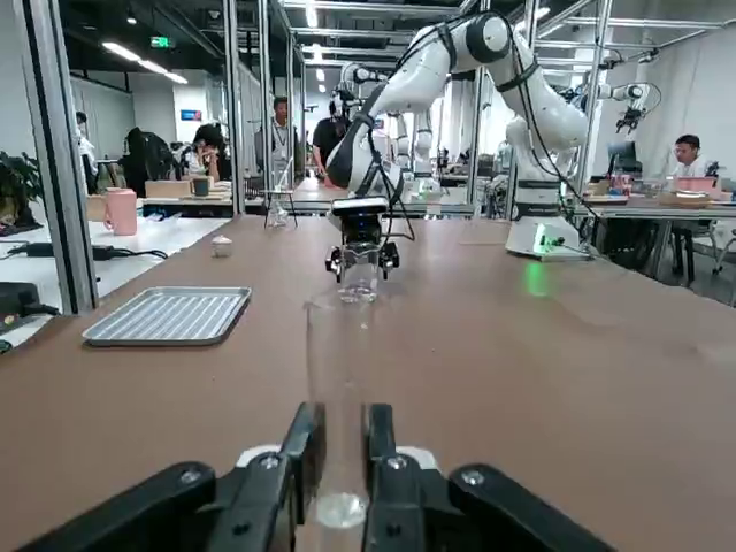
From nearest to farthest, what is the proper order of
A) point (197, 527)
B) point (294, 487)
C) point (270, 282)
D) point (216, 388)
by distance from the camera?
1. point (197, 527)
2. point (294, 487)
3. point (216, 388)
4. point (270, 282)

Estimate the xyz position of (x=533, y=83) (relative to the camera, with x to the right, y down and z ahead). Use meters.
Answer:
(0.403, -0.492, 1.096)

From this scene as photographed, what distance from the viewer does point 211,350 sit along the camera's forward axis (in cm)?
61.4

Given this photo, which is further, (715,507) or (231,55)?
(231,55)

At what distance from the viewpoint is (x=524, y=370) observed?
58.0 cm

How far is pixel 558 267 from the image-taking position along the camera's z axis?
114.2cm

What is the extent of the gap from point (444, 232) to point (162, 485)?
1.563 m

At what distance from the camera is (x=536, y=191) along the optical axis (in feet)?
4.026

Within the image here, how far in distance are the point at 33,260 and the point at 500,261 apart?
3.919 ft

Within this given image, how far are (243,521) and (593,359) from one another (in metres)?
0.634

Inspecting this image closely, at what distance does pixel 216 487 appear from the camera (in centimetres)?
10.8

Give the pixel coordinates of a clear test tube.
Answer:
(328, 368)

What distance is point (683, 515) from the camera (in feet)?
1.139

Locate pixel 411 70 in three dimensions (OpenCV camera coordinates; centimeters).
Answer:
(9.0, -46.2, 97.0)

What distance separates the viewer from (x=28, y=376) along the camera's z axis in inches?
20.94

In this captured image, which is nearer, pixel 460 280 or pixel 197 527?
pixel 197 527

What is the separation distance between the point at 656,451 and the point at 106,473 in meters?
0.500

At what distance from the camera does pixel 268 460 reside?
0.108 metres
